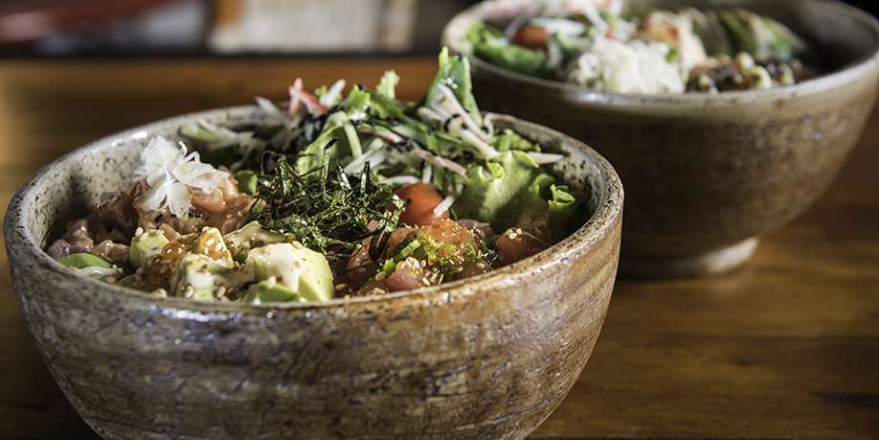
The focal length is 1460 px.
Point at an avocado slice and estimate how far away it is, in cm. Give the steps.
Pixel: (292, 269)
Endpoints: (248, 254), (332, 284)
Size in the image = sqrt((332 - 248)^2 + (284 - 254)^2) = 89 px
Actual size: about 2.4 cm
Distance from the camera = focal length * actual size / size in the image = 1460 * 2.4 / 89 = 39.4 cm
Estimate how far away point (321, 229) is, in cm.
43.7
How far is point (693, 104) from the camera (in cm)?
50.1
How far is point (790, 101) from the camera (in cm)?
50.8
